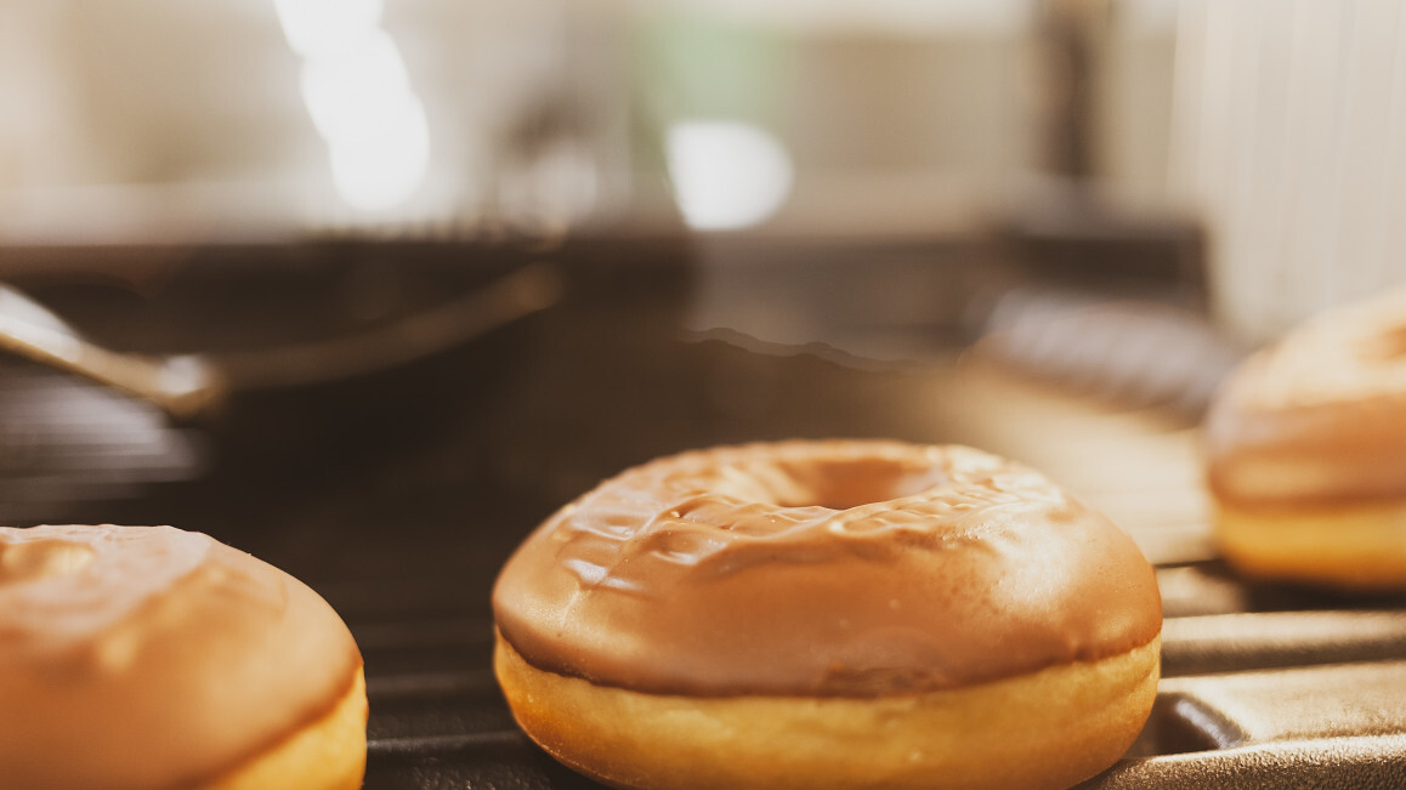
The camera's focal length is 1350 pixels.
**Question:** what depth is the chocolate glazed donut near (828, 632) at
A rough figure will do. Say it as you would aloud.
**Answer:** one hundred seventy-six millimetres

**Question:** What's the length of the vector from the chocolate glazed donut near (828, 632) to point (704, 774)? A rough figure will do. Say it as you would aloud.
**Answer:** twenty-six millimetres

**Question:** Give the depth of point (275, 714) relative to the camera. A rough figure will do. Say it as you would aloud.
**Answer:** one hundred sixty-six millimetres

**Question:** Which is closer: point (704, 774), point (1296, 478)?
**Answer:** point (704, 774)

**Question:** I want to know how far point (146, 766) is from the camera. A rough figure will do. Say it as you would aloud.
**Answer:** one hundred fifty-three millimetres

